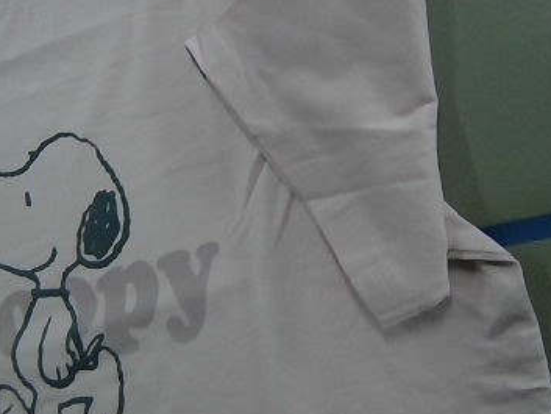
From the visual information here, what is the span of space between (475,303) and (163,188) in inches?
6.49

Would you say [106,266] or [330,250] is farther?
[106,266]

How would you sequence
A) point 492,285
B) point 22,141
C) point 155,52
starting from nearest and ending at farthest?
1. point 492,285
2. point 155,52
3. point 22,141

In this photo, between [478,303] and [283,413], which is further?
[283,413]

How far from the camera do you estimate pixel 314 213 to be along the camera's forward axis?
1.100 ft

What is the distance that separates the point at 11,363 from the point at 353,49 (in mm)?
251

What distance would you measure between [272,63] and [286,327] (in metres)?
0.126

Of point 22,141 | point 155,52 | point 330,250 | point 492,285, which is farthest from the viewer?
point 22,141

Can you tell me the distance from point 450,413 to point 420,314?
41mm

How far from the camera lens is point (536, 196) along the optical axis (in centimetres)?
29.7

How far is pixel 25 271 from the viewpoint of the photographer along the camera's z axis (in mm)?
407

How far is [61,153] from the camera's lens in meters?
0.401

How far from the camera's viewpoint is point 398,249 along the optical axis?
310mm

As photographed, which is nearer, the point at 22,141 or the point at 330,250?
the point at 330,250

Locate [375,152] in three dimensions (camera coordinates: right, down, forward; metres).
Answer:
(0.045, -0.025, 0.322)

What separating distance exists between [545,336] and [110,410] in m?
0.216

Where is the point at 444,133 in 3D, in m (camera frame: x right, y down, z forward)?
(0.074, -0.032, 0.315)

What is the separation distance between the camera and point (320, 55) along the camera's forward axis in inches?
13.29

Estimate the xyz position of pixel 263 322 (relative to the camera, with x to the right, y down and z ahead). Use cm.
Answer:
(-0.6, 5.4, 34.5)

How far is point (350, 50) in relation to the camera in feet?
1.087

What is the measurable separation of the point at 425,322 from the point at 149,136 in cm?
17.0

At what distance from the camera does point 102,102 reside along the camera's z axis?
392 millimetres

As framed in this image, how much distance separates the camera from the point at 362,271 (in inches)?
12.48
